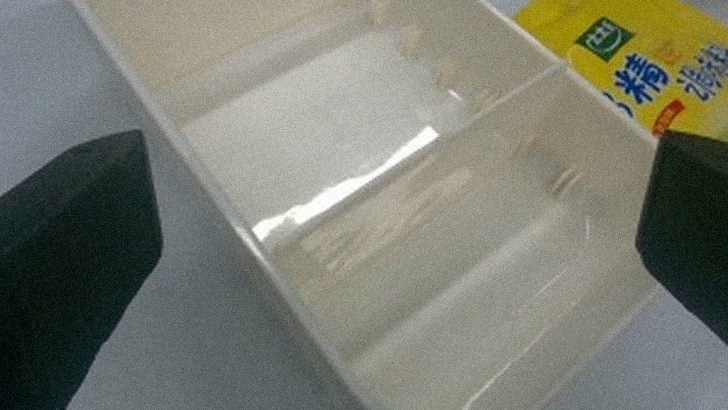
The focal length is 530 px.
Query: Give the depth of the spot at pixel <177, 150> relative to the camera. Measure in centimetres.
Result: Roughly 12.6 cm from the viewpoint.
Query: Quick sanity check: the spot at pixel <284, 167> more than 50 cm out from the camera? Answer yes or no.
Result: No
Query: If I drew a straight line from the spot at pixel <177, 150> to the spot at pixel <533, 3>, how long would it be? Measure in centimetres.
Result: roughly 22.3 cm
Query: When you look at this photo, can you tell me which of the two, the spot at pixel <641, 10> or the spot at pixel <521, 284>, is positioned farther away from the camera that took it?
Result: The farther one is the spot at pixel <641, 10>.
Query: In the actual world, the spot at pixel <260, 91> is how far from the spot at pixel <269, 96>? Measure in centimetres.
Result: 0.5 cm or so.
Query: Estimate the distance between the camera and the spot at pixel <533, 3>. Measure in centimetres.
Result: The spot at pixel <533, 3> sits about 27.6 cm away.
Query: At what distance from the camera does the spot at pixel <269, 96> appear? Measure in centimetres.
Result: Around 24.3 cm.
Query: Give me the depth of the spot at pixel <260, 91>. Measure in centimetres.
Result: Depth: 24.4 cm.
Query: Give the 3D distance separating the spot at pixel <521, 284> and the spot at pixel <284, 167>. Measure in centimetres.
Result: Estimated: 10.8 cm.
